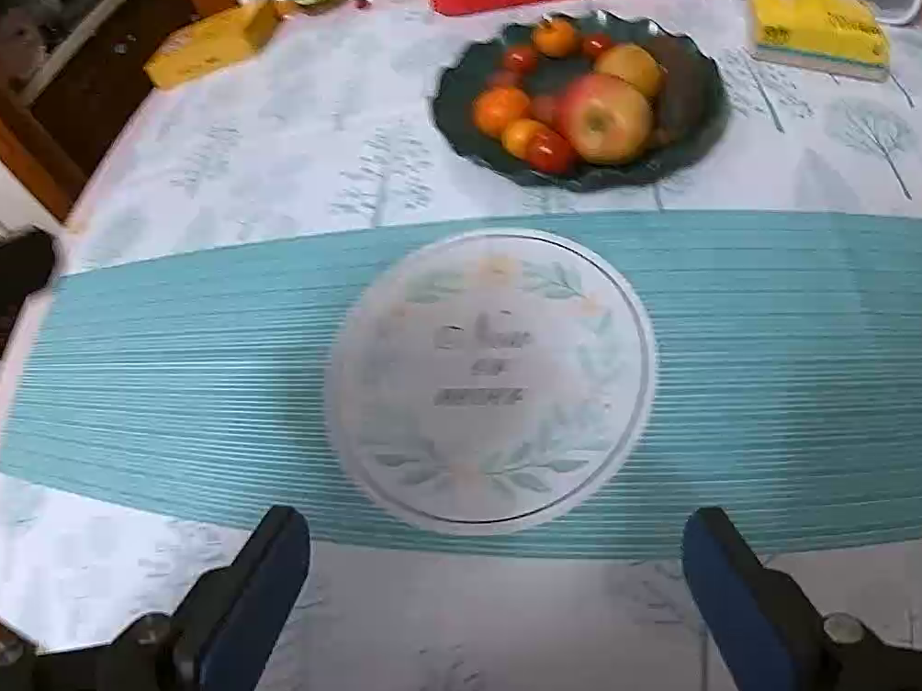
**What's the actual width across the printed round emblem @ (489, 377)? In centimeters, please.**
20.9 cm.

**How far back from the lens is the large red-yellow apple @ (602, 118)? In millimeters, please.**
352 mm.

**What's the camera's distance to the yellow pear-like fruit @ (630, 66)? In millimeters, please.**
375 mm.

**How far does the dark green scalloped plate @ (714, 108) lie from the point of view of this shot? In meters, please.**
0.372 m.

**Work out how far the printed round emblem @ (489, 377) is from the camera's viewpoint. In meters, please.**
0.335 m.

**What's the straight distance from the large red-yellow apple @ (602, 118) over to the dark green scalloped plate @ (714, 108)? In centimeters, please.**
9.9 cm.

